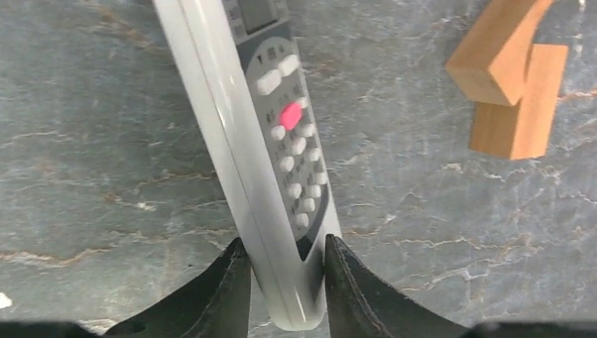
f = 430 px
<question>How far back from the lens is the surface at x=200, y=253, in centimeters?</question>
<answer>16.3 cm</answer>
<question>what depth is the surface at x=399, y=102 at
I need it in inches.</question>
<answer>7.4 in</answer>
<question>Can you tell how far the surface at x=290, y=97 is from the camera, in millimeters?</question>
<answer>129 mm</answer>
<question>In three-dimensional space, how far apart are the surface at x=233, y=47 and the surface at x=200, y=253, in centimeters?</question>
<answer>8.9 cm</answer>
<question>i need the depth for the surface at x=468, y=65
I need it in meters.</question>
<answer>0.186 m</answer>
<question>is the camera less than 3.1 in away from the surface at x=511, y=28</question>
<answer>No</answer>
